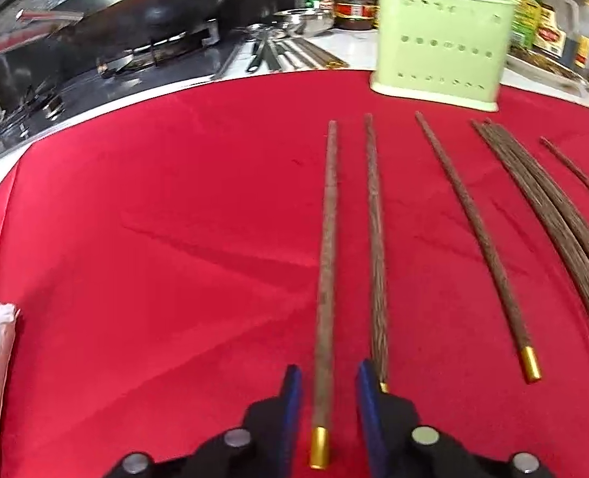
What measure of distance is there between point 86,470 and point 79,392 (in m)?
0.040

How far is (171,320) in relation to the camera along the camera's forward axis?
15.3 centimetres

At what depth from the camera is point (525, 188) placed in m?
0.199

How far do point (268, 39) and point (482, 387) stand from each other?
66.8 centimetres

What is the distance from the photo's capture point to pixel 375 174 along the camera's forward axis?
0.214 metres

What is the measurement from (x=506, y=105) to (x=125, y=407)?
1.492ft

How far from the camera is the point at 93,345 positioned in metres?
0.146

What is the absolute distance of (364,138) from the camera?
0.255 meters

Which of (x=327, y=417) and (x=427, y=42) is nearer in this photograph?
(x=327, y=417)

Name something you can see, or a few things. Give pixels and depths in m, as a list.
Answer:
- red cloth (166, 255): 0.184 m

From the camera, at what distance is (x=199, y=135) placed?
0.283m

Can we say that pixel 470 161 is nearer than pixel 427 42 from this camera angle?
Yes

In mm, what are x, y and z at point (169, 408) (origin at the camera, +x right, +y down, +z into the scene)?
(-55, 69, 121)

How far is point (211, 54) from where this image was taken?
1.661 ft

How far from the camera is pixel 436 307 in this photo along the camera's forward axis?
144 millimetres

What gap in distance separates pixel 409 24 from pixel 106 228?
31.4 centimetres

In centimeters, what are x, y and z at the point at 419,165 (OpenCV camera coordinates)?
(8.8, -5.6, 22.5)

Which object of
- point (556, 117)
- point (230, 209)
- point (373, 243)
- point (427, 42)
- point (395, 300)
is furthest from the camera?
point (556, 117)
